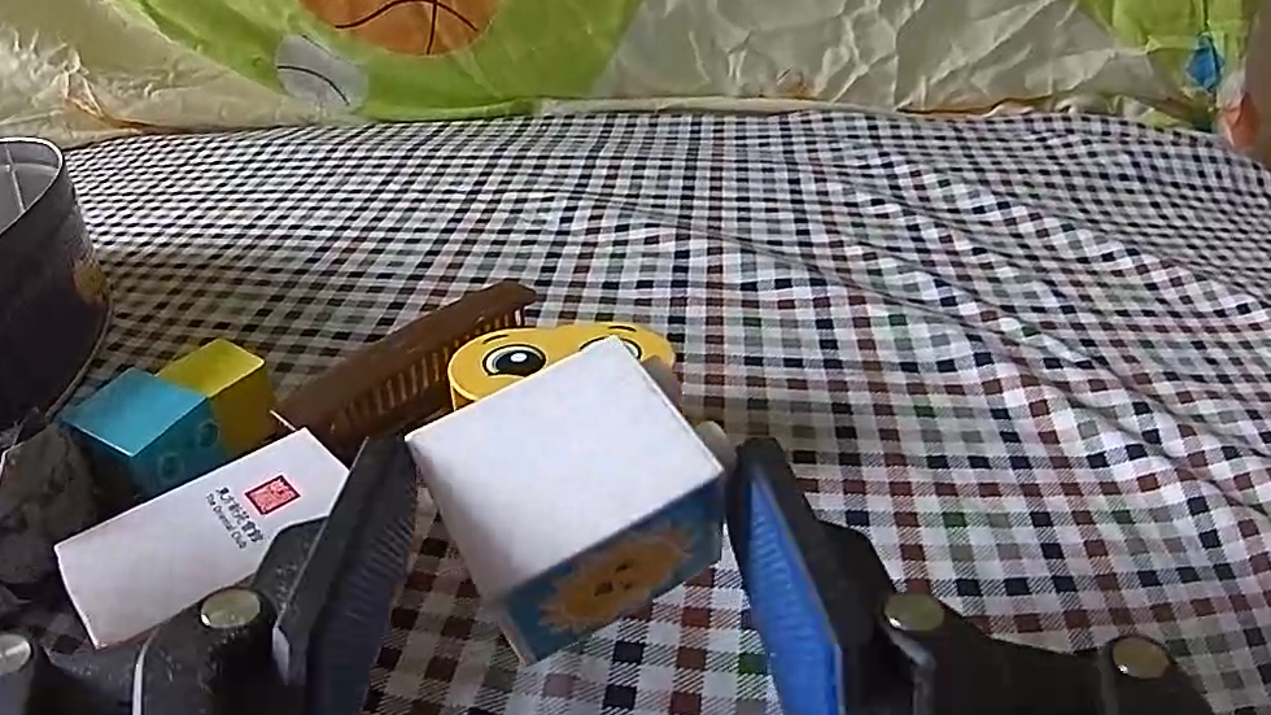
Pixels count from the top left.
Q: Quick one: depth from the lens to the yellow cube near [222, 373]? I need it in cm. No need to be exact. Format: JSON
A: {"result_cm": 23}
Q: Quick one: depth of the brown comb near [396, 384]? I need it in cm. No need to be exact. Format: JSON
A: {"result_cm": 23}
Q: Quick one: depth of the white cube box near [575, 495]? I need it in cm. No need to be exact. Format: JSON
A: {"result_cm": 11}
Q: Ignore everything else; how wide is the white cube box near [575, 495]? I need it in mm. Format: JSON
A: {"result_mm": 37}
